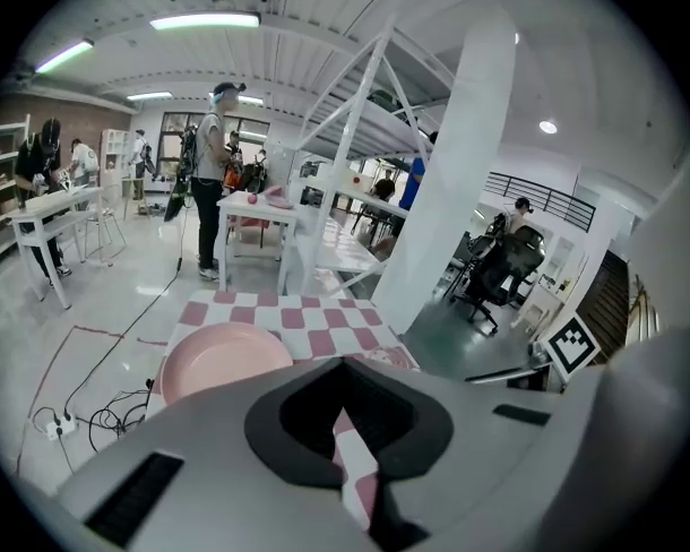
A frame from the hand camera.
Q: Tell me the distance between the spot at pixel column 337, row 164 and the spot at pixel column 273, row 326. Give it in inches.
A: 26.0 inches
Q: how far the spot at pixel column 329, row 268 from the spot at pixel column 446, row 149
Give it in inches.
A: 33.8 inches
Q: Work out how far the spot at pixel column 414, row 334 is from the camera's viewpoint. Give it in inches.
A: 48.5 inches
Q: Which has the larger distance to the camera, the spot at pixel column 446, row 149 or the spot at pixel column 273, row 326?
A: the spot at pixel column 446, row 149
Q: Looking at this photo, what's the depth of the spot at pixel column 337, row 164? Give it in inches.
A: 25.2 inches
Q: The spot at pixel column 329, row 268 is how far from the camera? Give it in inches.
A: 37.7 inches
